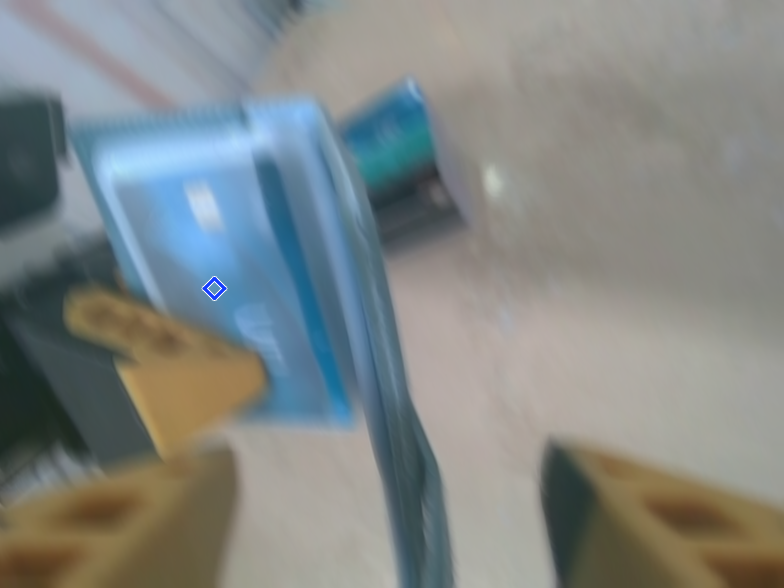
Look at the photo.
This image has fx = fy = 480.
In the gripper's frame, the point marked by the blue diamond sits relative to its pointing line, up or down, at 0.9 cm up.
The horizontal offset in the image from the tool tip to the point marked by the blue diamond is 5.3 cm left.
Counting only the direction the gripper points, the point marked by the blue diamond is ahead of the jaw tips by 5.8 cm.
